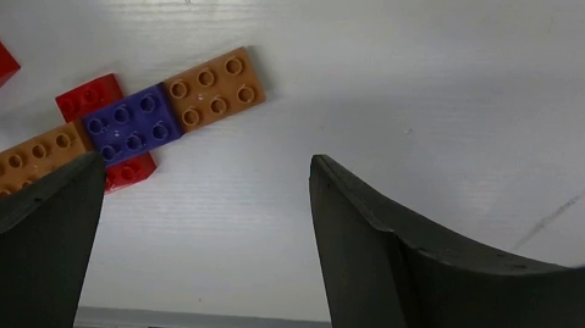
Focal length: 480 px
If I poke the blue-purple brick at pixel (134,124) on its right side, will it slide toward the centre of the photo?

no

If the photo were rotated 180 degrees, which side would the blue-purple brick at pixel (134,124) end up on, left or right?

right

